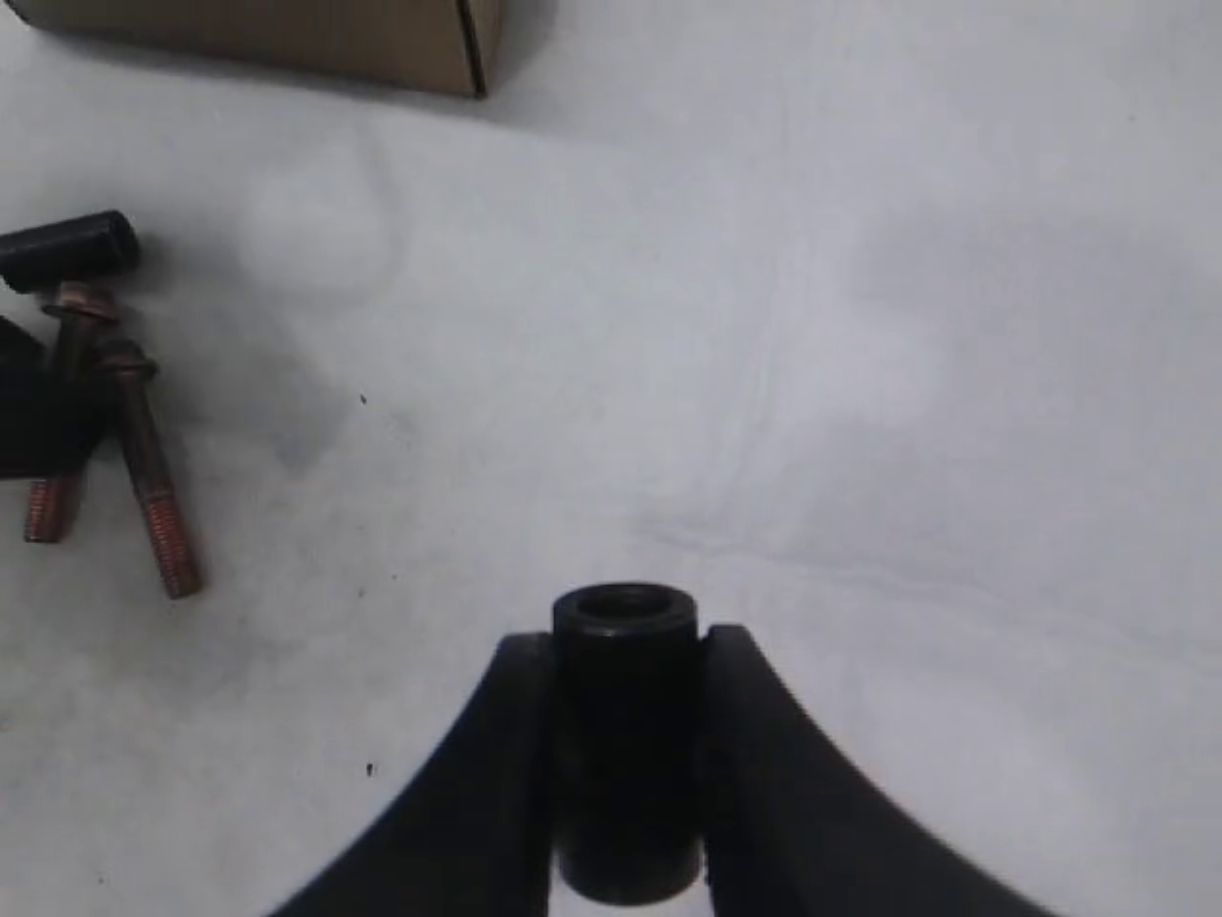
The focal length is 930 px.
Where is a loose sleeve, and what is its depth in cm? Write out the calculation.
Location: (67, 249)
Opposite edges: (61, 222), (74, 280)
Span in the image = √((74 − 61)² + (280 − 222)²) = 59 px
Real span ≈ 1.6 cm
Distance from the camera = focal length × real span / span in the image = 930 × 1.6 / 59 = 25.2 cm
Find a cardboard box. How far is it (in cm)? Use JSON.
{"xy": [287, 41], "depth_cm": 27.2}
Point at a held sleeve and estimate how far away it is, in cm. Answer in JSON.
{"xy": [627, 765], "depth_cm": 10.3}
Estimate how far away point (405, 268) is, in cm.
27.6
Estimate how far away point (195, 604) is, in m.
0.26
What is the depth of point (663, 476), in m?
0.27
